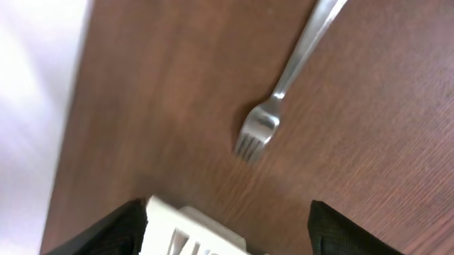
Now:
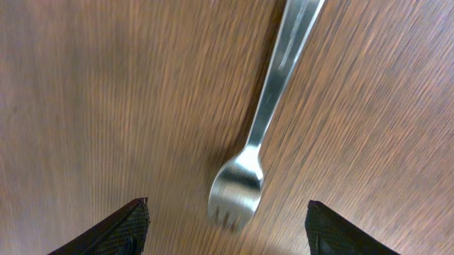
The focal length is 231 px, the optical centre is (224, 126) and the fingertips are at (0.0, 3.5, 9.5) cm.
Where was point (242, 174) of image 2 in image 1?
[265, 119]
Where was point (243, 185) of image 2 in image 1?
[263, 127]
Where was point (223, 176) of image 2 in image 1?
[251, 117]
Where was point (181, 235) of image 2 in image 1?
[211, 163]
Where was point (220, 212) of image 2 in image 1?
[243, 144]
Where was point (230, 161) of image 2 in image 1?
[258, 106]
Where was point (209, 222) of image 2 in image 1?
[234, 154]
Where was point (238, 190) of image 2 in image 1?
[259, 129]
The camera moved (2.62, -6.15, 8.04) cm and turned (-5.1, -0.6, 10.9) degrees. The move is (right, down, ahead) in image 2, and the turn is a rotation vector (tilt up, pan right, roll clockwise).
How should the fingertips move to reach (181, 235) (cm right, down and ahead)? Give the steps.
Match in image 1: (211, 163)
Lens distortion: small
Corrected for the turn = (211, 163) rotated by (5.1, 0.6, -10.9) degrees = (219, 144)
Shift in y = 144 - 235 = -91 px
Pixels from centre = 144 - 126 = 18 px
Depth = (focal length × move down - pixels from centre × move ahead) / shift = (231 × (-6.15) - 18 × 8.04) / (-91) = (-1420.65 - 144.72) / (-91) = -1565.37 / (-91) = 17.2 cm
Right of the camera = (x - centre x) × depth / focal length = (181 - 224) × 17.2 / 231 = -3.2 cm
Down from the camera = (y - centre y) × depth / focal length = (235 - 126) × 17.2 / 231 = 8.1 cm
Offset = (right, down, depth) - fingertips = (-3.2, 8.1, 17.2) - (0.0, 3.5, 9.5) = (-3.2, 4.6, 7.7) cm
If I closed now, would that point be between the fingertips? no
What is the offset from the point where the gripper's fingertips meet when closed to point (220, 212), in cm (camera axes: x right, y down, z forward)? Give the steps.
Match in image 1: (243, 144)
Lens distortion: small
Corrected for the turn = (243, 144) rotated by (5.1, 0.6, -10.9) degrees = (246, 119)
Shift in y = 119 - 212 = -93 px
Pixels from centre = 119 - 126 = -7 px
Depth = (focal length × move down - pixels from centre × move ahead) / shift = (231 × (-6.15) - (-7) × 8.04) / (-93) = (-1420.65 - (-56.28)) / (-93) = -1364.37 / (-93) = 14.7 cm
Right of the camera = (x - centre x) × depth / focal length = (220 - 224) × 14.7 / 231 = -0.3 cm
Down from the camera = (y - centre y) × depth / focal length = (212 - 126) × 14.7 / 231 = 5.5 cm
Offset = (right, down, depth) - fingertips = (-0.3, 5.5, 14.7) - (0.0, 3.5, 9.5) = (-0.3, 2.0, 5.2) cm
If I closed now, would that point be between the fingertips? no
